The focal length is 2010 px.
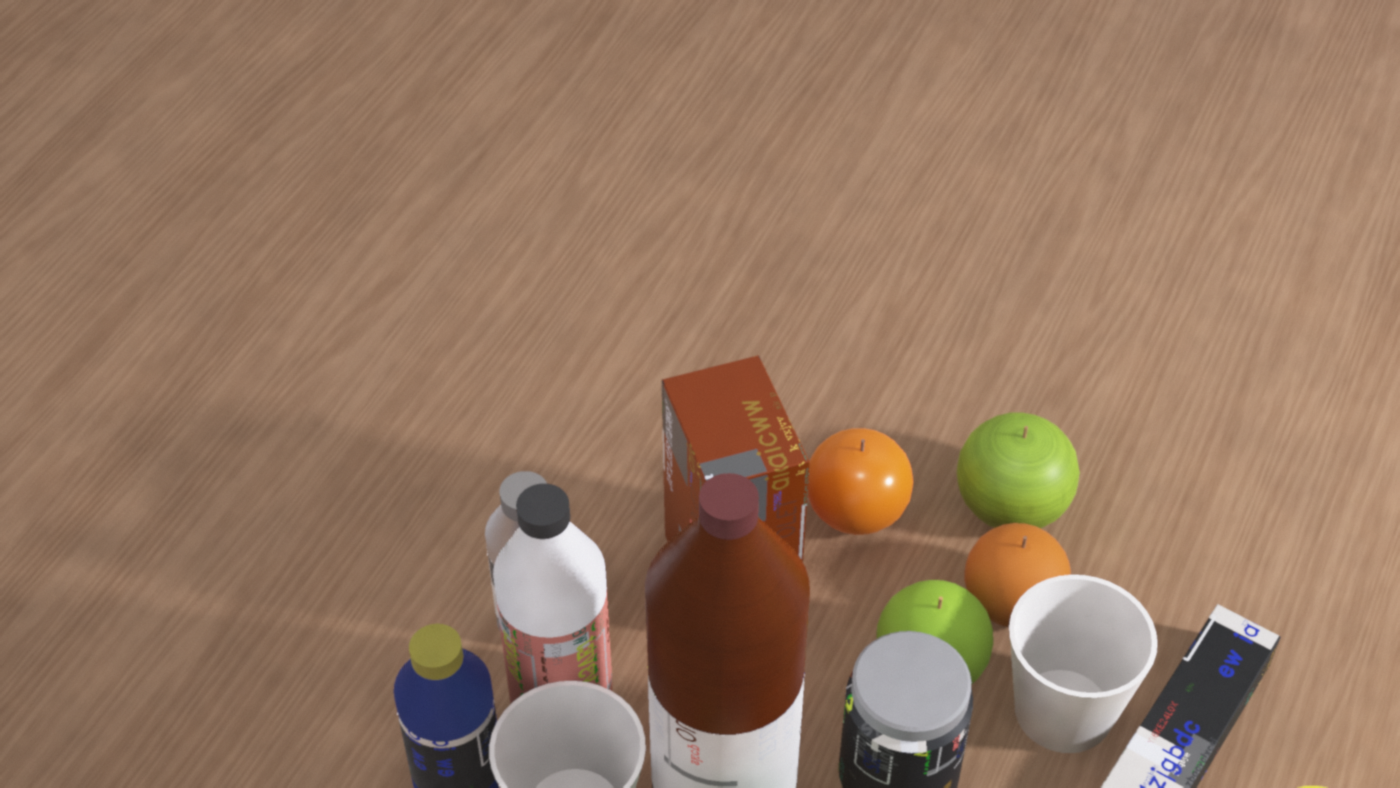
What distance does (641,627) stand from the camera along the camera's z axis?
4.375ft

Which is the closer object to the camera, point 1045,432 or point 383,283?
point 1045,432

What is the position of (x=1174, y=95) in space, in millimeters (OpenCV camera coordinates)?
(396, -249, 1681)

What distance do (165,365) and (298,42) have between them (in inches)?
14.70

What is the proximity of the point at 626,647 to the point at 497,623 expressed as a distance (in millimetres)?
87

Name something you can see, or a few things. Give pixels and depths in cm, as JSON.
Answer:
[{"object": "cup", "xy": [1078, 656], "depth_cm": 129.6}]

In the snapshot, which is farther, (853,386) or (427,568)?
(853,386)

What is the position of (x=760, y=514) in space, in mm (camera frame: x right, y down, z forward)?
(37, 74, 1239)

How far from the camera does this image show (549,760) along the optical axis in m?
1.248

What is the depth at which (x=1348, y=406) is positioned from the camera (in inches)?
57.42

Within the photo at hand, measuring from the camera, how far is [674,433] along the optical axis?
1261 millimetres

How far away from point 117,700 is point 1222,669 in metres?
0.706

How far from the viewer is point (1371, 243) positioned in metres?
1.567

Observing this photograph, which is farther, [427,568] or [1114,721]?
[427,568]

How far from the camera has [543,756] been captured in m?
1.243

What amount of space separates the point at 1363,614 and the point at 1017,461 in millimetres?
253

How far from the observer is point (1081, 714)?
1219 mm

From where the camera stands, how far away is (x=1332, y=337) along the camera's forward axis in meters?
1.503
